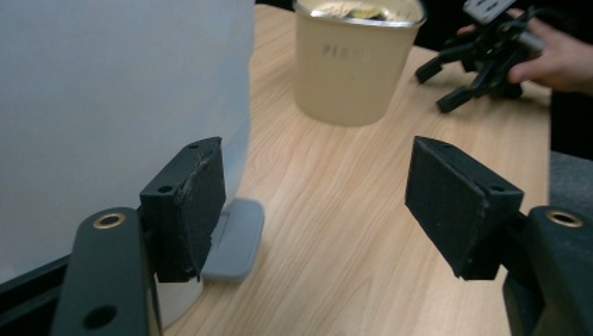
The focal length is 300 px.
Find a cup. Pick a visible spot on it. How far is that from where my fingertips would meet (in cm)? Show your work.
Where the fingertips would meet: pixel (323, 173), depth ≈ 11.2 cm
Cup: pixel (353, 44), depth ≈ 30.8 cm
Ahead = object depth - fingertip depth = 30.8 - 11.2 = 19.6 cm
Right of the fingertips ≈ 4.7 cm
Down from the fingertips ≈ -12.8 cm
Total distance = √(ahead² + right² + down²) = √(19.6² + 4.7² + (-12.8)²) = 23.9 cm
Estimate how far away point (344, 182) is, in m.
0.321
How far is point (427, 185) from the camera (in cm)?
9.9
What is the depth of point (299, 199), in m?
0.302
